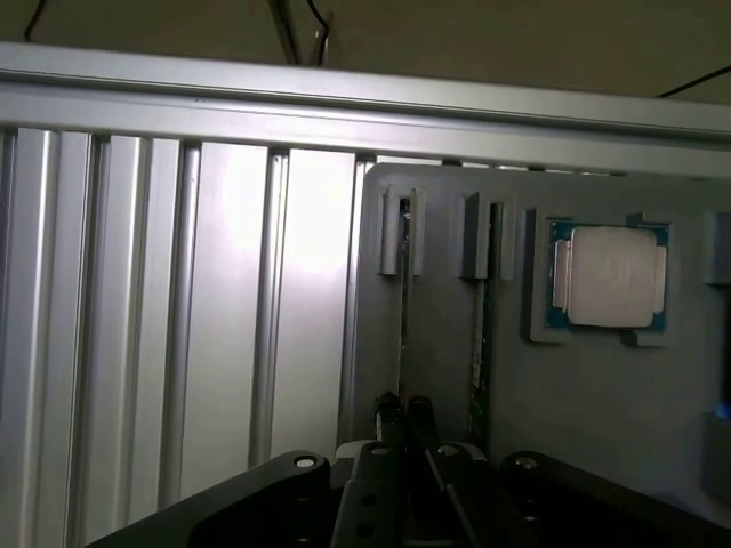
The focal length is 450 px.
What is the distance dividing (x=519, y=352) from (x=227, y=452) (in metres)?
0.137

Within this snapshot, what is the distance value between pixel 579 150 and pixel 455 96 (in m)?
0.063

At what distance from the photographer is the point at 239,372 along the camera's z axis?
201mm

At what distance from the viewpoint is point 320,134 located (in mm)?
202

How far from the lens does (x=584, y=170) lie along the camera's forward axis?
208 millimetres

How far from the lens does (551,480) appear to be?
0.310ft

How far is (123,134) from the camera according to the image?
19.9 centimetres

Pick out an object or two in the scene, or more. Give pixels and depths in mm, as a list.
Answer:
- grey tray (572, 412): 199 mm
- silver chip (610, 277): 186 mm
- ram (401, 297): 195 mm

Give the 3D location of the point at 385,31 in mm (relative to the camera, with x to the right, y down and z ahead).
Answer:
(49, -584, 1052)

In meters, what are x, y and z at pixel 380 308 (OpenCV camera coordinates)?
(0.007, 0.013, 0.197)

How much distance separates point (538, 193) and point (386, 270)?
0.258ft

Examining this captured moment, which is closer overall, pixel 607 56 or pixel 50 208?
pixel 50 208

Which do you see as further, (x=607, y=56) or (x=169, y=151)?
(x=607, y=56)

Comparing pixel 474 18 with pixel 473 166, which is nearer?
pixel 473 166

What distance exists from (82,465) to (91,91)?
16.8cm

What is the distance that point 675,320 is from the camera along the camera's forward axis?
7.51 inches

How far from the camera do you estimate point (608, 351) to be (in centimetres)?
20.0

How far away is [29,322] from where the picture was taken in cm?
19.7
